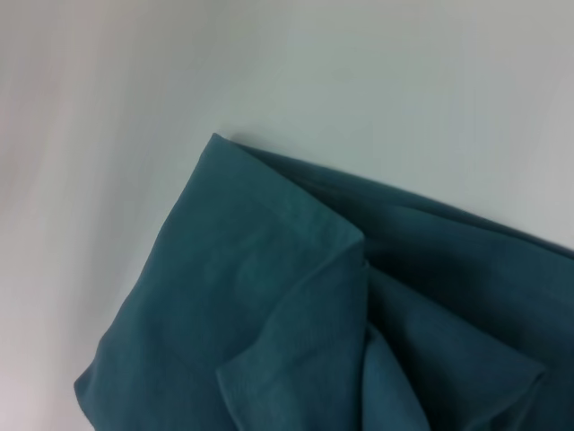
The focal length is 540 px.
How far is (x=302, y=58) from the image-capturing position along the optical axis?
348 mm

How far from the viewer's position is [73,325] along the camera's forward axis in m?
0.42

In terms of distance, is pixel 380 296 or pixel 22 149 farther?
pixel 22 149

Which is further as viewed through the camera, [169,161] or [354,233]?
[169,161]

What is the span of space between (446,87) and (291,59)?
0.11 metres

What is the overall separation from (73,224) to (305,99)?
0.24 meters

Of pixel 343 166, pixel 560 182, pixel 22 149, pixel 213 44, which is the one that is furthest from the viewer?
pixel 22 149

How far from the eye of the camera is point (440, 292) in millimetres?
255

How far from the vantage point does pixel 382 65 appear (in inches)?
12.28

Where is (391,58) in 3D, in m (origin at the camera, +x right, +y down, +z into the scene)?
(0.056, -0.090, 0.309)

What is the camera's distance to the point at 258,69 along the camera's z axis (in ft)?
1.21

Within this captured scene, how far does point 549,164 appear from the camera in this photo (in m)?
0.25

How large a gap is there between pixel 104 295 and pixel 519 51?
0.32 meters

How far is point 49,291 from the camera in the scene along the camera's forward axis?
45.4cm

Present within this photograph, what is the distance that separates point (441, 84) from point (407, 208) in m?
0.07

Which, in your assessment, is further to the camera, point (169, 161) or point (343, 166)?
point (169, 161)

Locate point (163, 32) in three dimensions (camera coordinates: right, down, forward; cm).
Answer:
(-10.3, -14.8, 43.8)

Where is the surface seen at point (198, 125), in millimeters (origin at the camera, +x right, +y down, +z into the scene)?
(-67, -66, 391)

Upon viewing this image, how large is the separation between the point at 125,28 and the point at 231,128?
0.579 feet

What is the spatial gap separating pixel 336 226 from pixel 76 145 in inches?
11.53

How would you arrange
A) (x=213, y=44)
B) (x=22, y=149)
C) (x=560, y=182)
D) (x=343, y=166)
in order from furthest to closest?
(x=22, y=149) → (x=213, y=44) → (x=343, y=166) → (x=560, y=182)

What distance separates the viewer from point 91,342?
40.3 centimetres

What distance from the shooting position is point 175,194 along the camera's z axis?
390 millimetres
